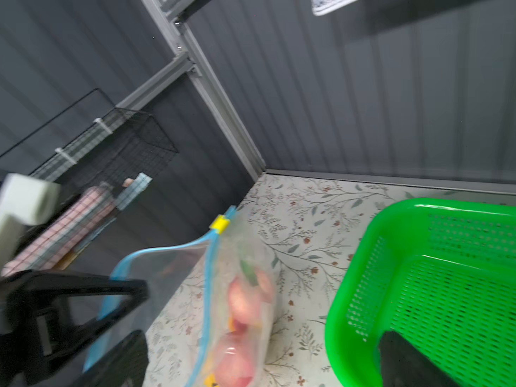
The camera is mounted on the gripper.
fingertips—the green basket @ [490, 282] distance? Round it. 39 centimetres
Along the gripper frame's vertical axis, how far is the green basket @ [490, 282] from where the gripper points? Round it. 14 centimetres down
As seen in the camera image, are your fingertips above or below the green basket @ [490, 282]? below
